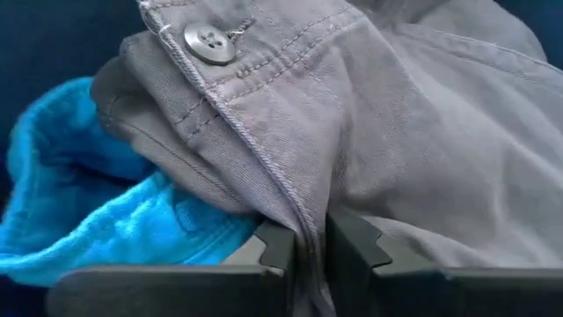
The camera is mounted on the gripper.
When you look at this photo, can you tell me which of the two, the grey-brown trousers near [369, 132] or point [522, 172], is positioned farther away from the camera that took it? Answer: point [522, 172]
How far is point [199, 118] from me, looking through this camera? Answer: 8.8cm
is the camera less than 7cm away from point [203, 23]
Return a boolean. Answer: false
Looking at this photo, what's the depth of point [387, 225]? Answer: 12.4cm
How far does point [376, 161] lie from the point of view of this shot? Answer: 12.6cm
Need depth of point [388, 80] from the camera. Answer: 13.5cm
